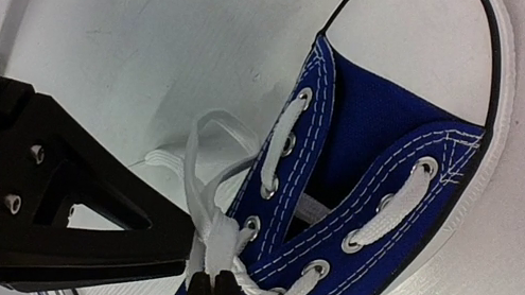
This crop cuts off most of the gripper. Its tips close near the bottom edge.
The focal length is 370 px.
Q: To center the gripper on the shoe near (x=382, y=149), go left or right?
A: right
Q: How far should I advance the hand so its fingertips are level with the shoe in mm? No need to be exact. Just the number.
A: 30
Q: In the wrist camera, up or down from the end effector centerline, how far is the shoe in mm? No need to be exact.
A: up: 24
